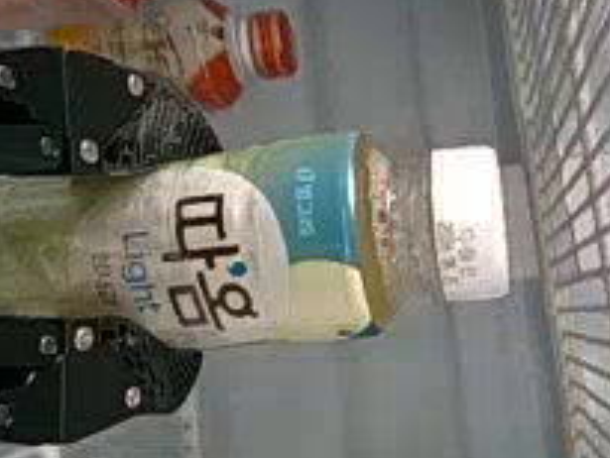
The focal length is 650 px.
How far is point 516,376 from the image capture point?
461mm

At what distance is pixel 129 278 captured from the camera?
0.159m

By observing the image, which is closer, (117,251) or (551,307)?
(117,251)

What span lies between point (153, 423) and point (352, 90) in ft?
0.970

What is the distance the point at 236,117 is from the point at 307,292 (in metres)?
0.405

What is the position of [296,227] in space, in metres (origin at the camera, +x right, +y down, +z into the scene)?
(-0.001, 0.000, 0.148)

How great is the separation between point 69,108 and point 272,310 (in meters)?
0.061

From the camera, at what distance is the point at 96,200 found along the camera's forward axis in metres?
0.164

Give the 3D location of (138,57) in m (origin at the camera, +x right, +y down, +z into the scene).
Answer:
(-0.086, -0.091, 0.365)

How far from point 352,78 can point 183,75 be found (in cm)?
18.5

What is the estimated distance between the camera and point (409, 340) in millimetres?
483

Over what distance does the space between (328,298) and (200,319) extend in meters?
0.032

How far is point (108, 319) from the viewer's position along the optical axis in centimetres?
15.3

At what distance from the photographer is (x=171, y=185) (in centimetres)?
15.8

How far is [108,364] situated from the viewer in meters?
0.152

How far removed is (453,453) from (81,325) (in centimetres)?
38.5

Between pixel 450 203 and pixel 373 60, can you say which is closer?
pixel 450 203

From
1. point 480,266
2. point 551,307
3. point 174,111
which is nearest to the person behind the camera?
point 480,266

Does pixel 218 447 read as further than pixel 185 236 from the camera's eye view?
Yes

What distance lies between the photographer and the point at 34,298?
170mm

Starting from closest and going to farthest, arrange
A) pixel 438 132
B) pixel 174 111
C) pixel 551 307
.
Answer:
1. pixel 174 111
2. pixel 551 307
3. pixel 438 132

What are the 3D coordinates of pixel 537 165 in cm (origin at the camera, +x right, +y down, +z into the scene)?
(16.6, -4.6, 44.3)

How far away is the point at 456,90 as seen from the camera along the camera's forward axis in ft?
1.616
